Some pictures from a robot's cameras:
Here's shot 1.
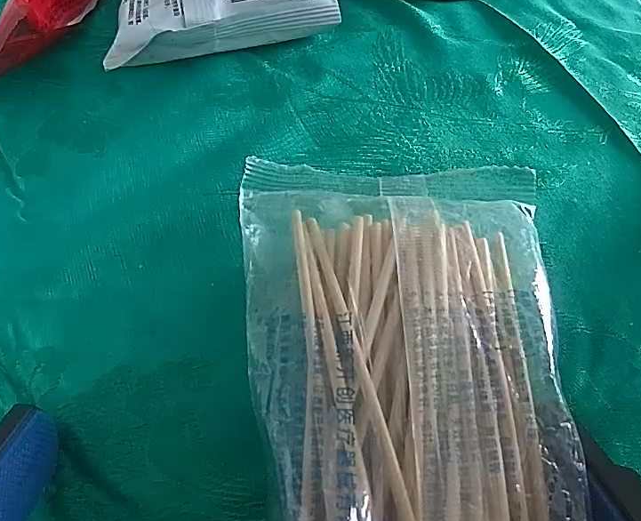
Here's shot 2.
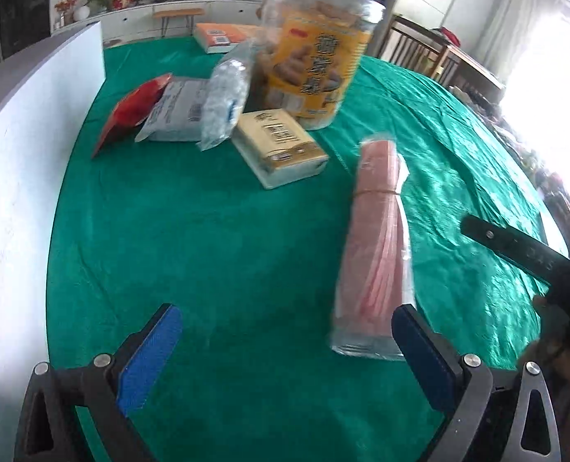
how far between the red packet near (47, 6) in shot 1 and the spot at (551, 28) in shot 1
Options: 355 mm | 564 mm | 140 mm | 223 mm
223 mm
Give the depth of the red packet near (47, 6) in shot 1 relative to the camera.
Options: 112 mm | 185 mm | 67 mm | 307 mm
185 mm
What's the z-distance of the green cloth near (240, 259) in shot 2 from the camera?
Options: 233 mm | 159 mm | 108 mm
159 mm
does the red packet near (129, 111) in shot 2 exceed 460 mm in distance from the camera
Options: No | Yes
No
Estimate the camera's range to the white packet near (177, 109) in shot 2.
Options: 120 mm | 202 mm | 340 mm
202 mm
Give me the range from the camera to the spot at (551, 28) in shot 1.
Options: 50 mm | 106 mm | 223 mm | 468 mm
223 mm
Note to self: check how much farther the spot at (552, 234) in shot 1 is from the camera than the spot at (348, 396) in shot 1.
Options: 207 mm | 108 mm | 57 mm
57 mm
